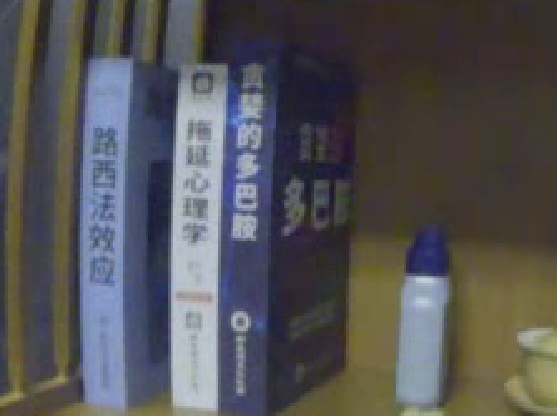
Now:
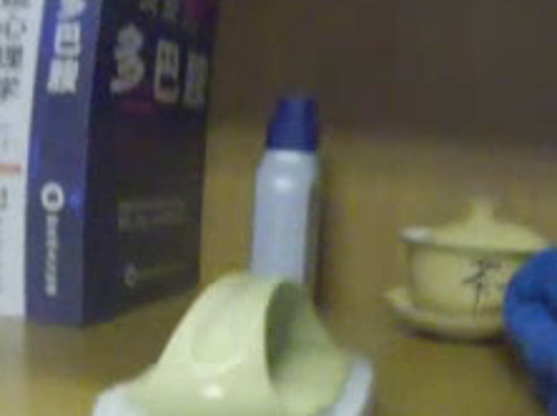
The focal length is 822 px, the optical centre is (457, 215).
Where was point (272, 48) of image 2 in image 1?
[403, 171]
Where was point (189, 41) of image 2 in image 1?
[335, 173]
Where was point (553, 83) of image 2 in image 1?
out of view
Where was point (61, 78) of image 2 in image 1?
[243, 228]
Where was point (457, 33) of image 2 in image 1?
out of view
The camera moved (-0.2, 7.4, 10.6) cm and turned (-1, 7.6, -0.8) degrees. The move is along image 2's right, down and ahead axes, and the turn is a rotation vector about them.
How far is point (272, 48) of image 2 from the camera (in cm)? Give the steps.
Same point in image 1: (403, 171)
Lens distortion: too large to triangulate
Estimated depth: about 52.6 cm
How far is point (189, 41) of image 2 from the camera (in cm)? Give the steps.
Same point in image 1: (335, 173)
Lens distortion: too large to triangulate
Estimated depth: about 47.8 cm
